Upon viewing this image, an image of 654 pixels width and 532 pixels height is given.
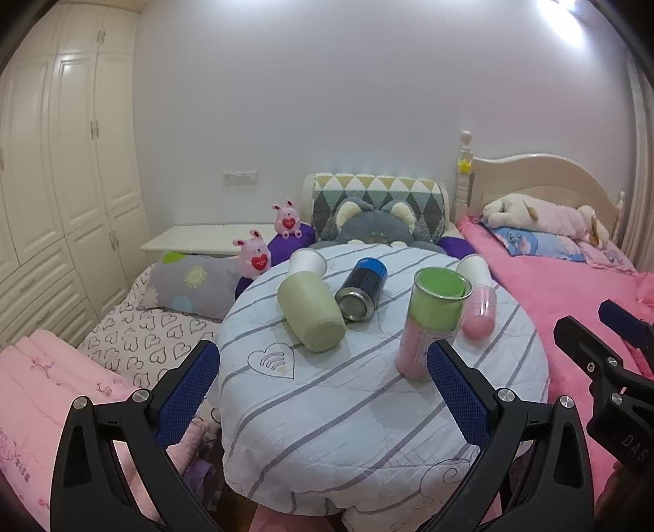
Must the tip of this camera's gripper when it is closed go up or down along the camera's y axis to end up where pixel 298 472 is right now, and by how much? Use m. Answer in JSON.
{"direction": "down", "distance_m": 0.177}

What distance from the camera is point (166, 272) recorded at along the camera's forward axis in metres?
1.121

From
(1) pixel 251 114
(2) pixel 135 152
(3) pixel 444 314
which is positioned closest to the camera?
(3) pixel 444 314

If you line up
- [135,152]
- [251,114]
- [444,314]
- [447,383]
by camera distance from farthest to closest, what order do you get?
[135,152] > [251,114] > [444,314] > [447,383]

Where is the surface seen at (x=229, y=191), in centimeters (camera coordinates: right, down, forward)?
(-58.9, -49.6, 148.4)

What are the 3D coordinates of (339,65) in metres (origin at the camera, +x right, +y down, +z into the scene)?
(0.095, -1.073, 1.007)

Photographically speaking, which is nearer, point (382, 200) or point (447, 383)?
point (447, 383)

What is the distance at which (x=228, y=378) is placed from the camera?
0.964 feet

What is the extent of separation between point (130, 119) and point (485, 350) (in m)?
2.318

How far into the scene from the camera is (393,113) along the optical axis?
43.16 inches

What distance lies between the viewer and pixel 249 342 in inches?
13.66

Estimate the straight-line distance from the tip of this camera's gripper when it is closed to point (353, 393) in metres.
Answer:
0.183

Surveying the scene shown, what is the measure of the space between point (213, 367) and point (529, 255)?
128.4 cm

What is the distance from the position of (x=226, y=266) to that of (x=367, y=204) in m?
0.708

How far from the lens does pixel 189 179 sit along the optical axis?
147.4cm

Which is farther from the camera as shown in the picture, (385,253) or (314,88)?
(314,88)

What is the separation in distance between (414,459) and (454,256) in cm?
89.9

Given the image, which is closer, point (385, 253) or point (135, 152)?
point (385, 253)

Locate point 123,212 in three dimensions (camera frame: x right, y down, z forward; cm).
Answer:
(-148.0, -42.7, 141.8)

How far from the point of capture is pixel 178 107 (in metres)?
1.224

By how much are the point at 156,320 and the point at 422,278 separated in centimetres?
118.8

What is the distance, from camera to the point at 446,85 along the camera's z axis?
0.945 m

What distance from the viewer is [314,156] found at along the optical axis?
1.293 m

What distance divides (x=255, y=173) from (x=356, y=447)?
1474 mm

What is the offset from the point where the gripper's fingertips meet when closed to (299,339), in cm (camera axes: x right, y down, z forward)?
(-3.2, 6.7, 22.4)

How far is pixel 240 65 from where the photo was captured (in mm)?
1058

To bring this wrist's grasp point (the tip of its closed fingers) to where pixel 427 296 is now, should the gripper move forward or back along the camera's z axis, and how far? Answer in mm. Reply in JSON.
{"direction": "forward", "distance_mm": 104}
